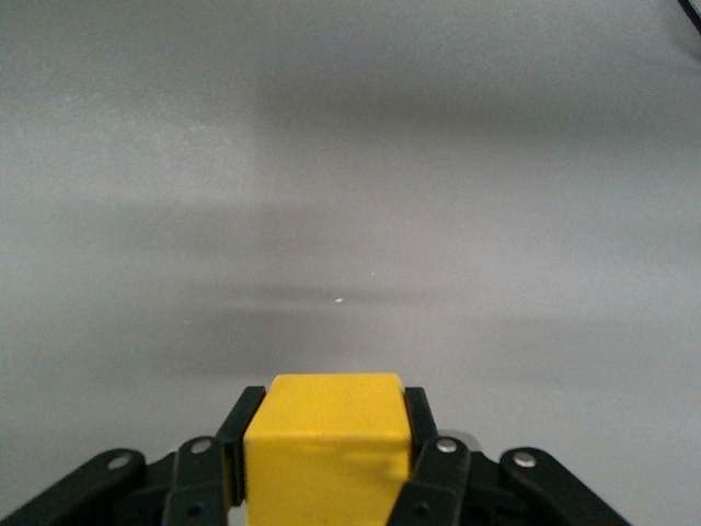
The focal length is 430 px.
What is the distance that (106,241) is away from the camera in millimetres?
307

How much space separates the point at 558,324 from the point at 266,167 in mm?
250

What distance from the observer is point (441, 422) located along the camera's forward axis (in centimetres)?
34.5

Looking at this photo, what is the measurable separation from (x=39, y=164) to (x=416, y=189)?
0.871ft

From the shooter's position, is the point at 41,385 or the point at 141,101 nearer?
the point at 141,101

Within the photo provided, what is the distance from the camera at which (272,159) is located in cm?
29.6

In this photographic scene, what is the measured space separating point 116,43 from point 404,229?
231mm

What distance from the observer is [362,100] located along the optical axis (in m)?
0.289

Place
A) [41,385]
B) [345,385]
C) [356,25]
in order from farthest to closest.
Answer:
[41,385] > [356,25] > [345,385]

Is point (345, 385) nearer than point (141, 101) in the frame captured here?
Yes

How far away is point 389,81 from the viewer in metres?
0.286

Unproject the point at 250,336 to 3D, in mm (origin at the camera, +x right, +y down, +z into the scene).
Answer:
(-79, 55, 325)

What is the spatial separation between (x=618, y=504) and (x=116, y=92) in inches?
20.36

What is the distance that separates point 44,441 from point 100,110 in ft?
0.882

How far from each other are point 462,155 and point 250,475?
251mm

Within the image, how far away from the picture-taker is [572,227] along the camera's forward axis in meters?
0.311

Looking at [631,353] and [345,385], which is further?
[631,353]

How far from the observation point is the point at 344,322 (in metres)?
0.324

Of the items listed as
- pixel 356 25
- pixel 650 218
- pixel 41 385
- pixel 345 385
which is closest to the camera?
pixel 345 385

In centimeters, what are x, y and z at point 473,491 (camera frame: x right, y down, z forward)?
(3.0, 5.6, 10.3)

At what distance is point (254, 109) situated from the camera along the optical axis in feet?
0.947

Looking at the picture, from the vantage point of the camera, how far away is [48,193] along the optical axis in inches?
11.76

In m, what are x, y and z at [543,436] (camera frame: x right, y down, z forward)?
(0.159, 0.143, 0.350)
